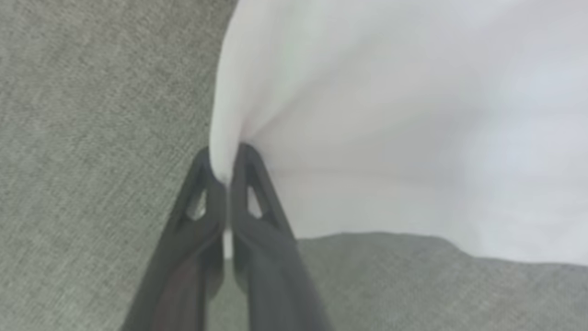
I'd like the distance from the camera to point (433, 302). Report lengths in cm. 13.4
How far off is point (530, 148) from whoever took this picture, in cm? 11.8
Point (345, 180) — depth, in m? 0.125
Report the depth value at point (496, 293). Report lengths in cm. 13.3
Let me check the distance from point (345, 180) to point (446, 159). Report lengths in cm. 2.7
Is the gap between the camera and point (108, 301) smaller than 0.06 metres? Nope
